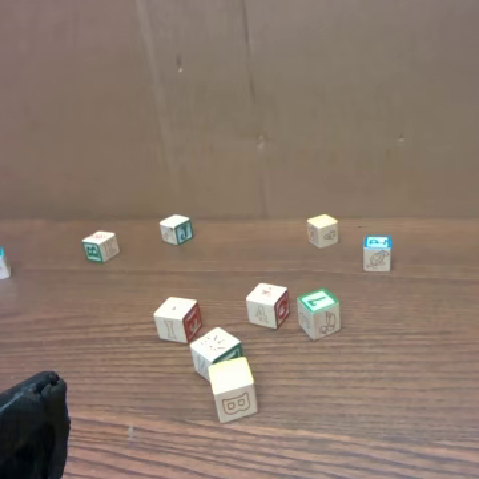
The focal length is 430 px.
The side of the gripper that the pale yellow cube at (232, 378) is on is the left.
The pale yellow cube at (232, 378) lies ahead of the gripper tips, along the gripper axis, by 17 centimeters.
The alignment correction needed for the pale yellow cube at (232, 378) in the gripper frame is 5 centimeters to the left and 15 centimeters down.
